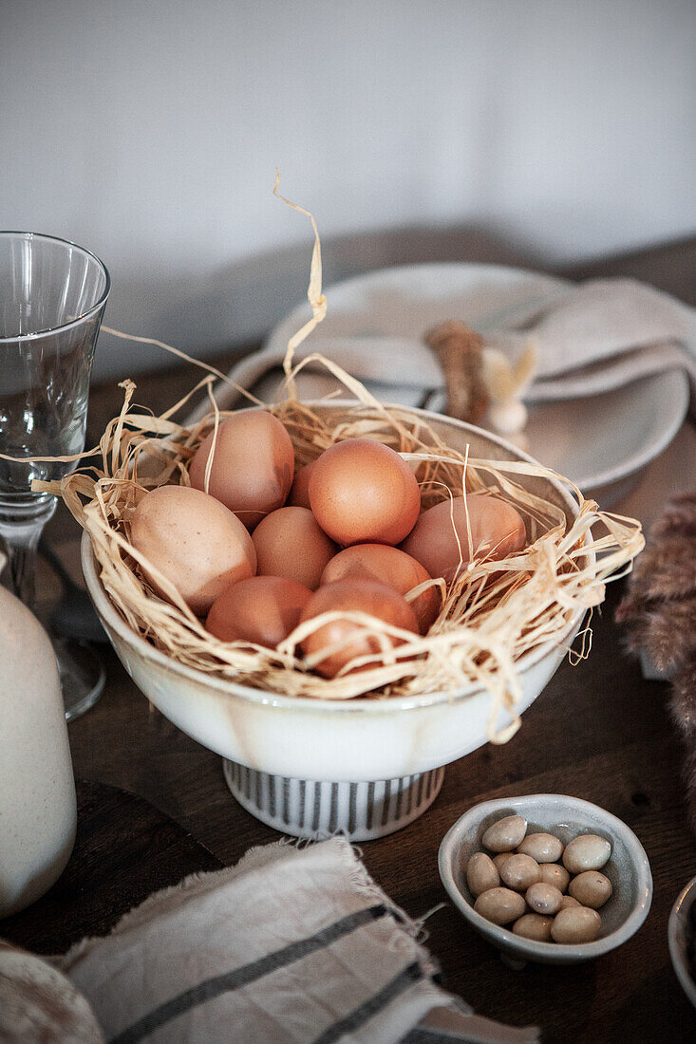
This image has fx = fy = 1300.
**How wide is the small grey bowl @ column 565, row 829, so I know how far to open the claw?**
8.8 cm

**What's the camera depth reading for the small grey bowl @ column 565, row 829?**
54.7 cm

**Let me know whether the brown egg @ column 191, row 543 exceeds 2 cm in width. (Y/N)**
Y

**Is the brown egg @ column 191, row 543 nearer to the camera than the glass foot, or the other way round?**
the brown egg

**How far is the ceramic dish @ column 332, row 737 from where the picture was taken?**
49.3 cm

